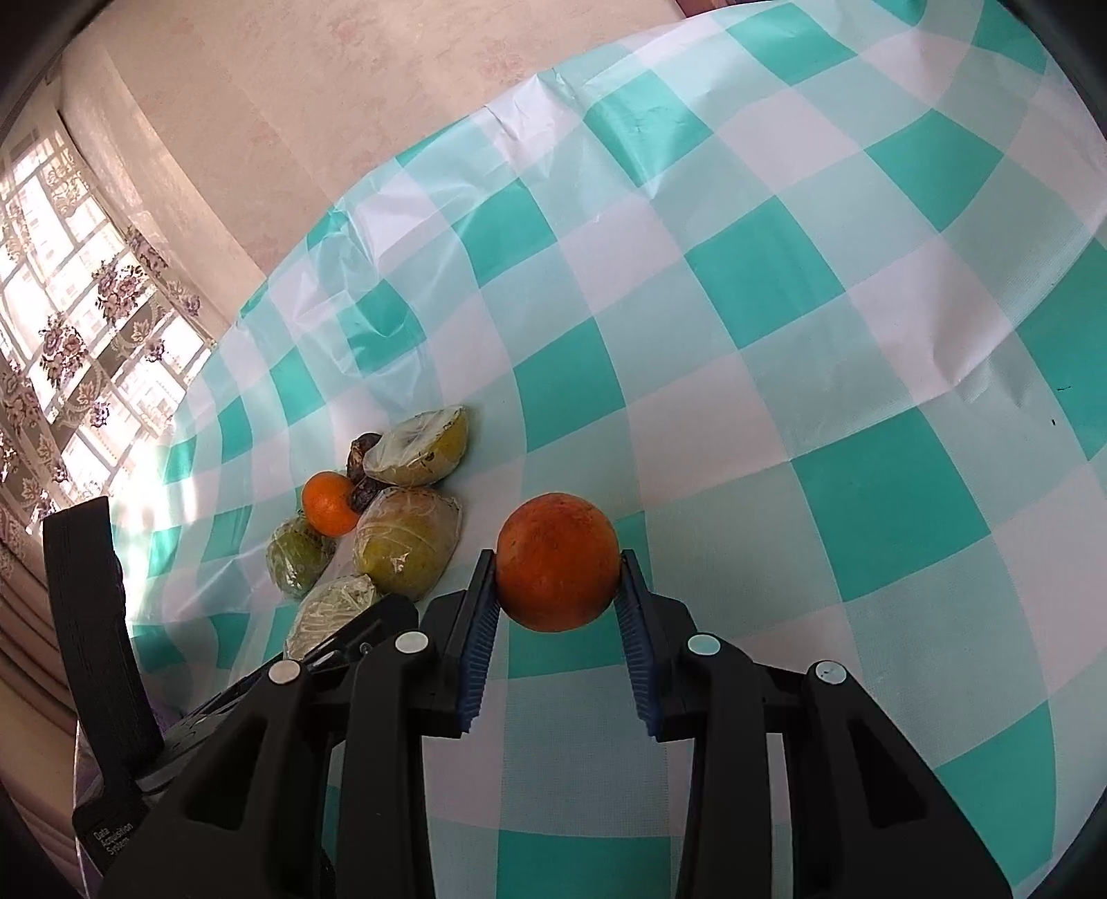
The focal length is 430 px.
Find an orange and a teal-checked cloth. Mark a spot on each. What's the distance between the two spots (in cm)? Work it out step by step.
Orange: at (555, 548), depth ≈ 10.2 cm
Teal-checked cloth: at (766, 279), depth ≈ 15.7 cm
Difference across the image ≈ 13.6 cm
Depth difference = 15.7 - 10.2 = 5.5 cm
Total distance = sqrt(difference across the image^2 + depth difference^2) = sqrt(13.6^2 + 5.5^2) = 14.7 cm
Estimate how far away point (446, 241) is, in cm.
24.5
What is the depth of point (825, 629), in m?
0.094
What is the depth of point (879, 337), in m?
0.127
